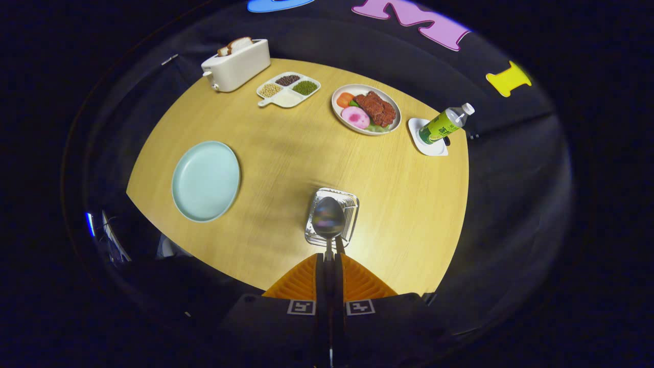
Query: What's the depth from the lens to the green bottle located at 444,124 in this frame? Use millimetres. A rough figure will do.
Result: about 308 mm
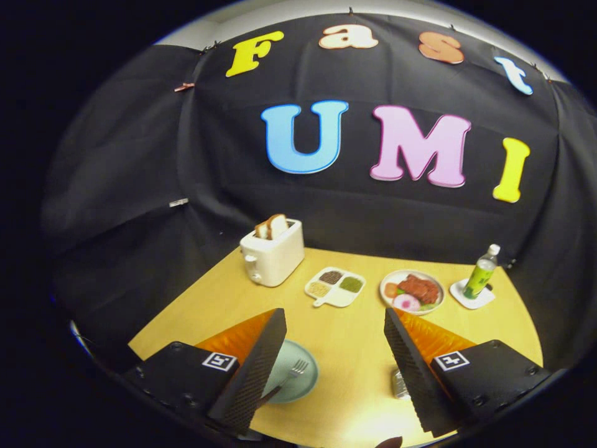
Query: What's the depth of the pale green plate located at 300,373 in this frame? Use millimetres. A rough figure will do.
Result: about 313 mm
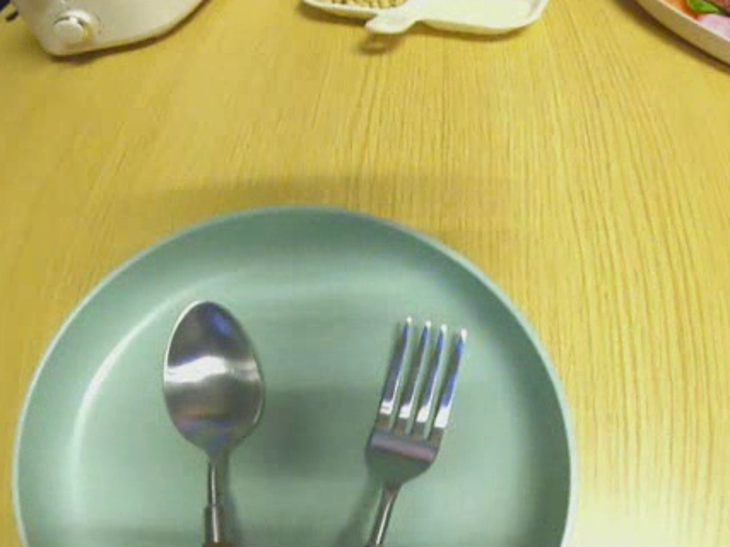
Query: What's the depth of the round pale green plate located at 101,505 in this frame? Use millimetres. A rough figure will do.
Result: about 176 mm
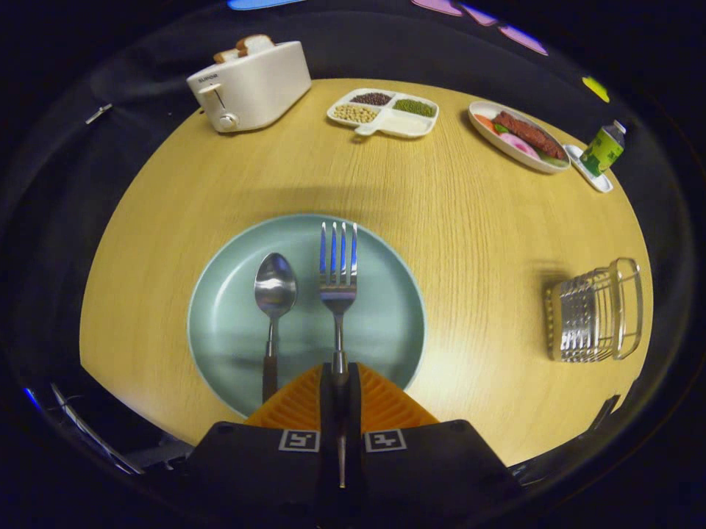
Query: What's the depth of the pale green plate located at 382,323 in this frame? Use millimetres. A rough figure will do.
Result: about 188 mm
